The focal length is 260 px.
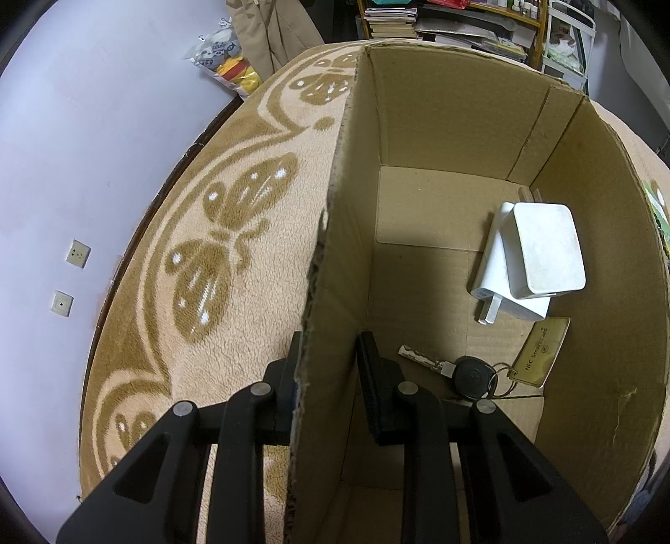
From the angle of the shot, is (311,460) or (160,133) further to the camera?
(160,133)

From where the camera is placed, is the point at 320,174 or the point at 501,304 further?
the point at 320,174

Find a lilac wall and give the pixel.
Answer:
(84, 126)

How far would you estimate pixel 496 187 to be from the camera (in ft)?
0.55

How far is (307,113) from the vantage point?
259 mm

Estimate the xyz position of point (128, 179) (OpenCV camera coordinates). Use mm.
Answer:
(-751, -349, 691)

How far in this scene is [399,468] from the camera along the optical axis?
0.392 feet

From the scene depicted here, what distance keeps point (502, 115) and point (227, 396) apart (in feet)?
0.88

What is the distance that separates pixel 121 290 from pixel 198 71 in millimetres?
994

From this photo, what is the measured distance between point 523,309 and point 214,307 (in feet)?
0.73

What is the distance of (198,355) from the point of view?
18.5cm

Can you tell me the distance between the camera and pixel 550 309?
126mm

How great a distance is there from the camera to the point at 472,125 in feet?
0.42

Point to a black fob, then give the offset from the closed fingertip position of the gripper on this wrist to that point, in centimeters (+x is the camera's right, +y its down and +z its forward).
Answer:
(465,373), offset (8.0, 2.5, 0.1)

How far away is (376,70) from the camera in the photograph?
0.11 m

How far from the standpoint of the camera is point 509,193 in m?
0.16

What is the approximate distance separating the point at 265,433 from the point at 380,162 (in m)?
0.18

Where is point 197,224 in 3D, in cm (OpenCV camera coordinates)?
(-13.9, -5.0, 23.9)

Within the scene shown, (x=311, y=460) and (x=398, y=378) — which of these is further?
(x=398, y=378)

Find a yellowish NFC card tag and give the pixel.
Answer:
[542, 350]

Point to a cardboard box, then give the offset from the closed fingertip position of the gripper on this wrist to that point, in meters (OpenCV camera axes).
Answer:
[452,109], offset (0.074, -0.134, -0.010)
